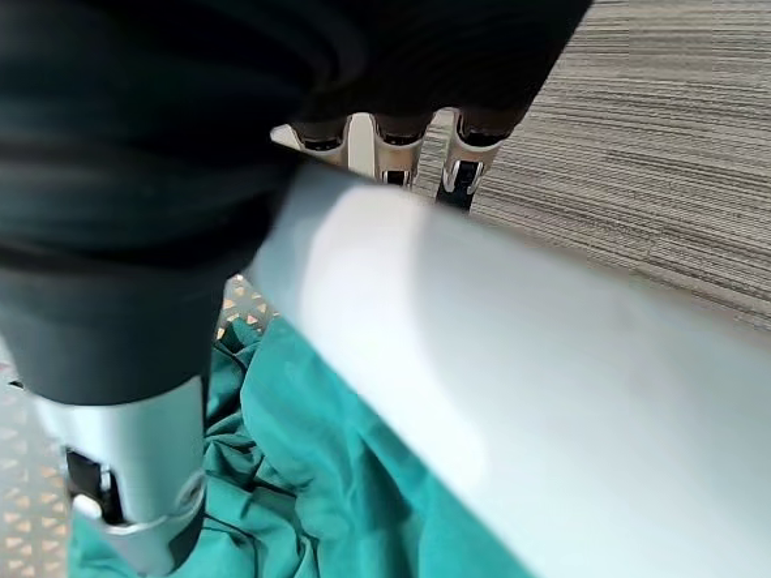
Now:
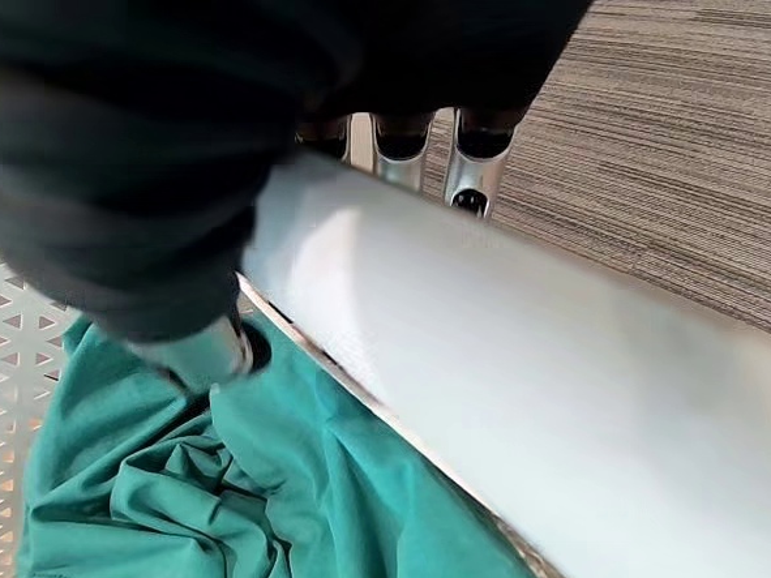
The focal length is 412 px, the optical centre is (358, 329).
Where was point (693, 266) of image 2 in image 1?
[710, 248]
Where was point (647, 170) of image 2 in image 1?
[656, 154]
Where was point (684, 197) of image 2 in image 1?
[696, 179]
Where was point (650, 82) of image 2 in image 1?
[652, 66]
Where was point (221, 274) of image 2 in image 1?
on the gripper
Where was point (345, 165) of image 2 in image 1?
on the gripper
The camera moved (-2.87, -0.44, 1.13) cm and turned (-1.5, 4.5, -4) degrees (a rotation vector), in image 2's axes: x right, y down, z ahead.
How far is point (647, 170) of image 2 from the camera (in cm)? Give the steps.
In image 1: (656, 154)
Lens distortion: small
Without the rotation = (656, 154) rotated by (1.5, -4.5, 4) degrees = (623, 170)
Parallax in x = 623 - 647 = -24 px
Pixels from centre = 623 - 358 = 265 px
Depth = (focal length · move right - pixels from centre · move ahead) / parallax = (412 · (-2.87) - 265 · 1.13) / (-24) = (-1182.44 - 299.45) / (-24) = -1481.89 / (-24) = 61.7 cm
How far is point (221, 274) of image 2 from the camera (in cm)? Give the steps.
In image 1: it moves with the camera, so can't triangulate
Depth ≈ 6.7 cm
